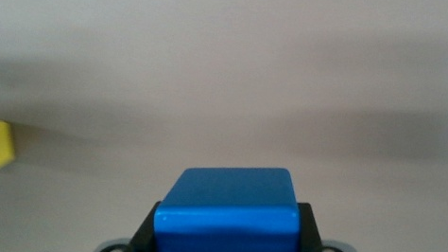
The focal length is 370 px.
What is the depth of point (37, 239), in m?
0.489
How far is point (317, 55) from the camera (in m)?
0.384
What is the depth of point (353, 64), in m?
0.383
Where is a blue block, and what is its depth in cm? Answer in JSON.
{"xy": [225, 239], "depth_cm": 12.5}
